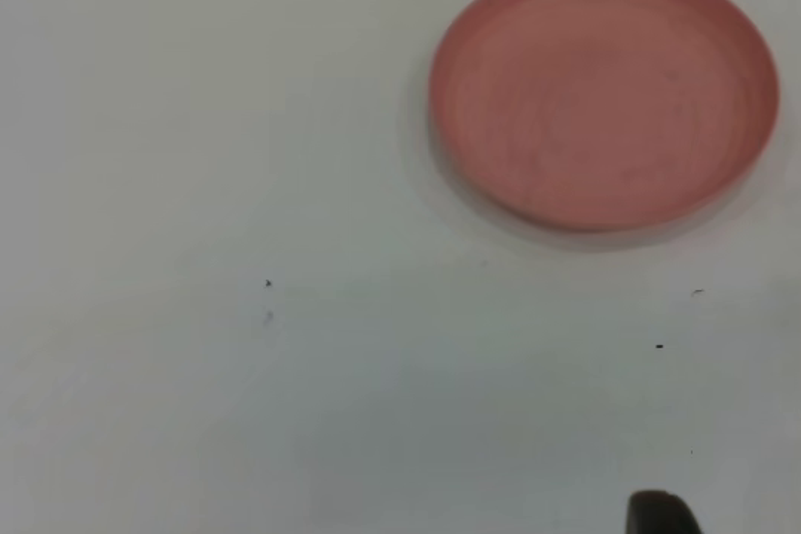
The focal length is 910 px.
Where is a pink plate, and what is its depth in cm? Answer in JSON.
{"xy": [599, 104], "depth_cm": 53.4}
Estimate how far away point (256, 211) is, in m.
0.513
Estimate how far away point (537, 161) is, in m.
0.519
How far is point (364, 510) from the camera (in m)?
0.436
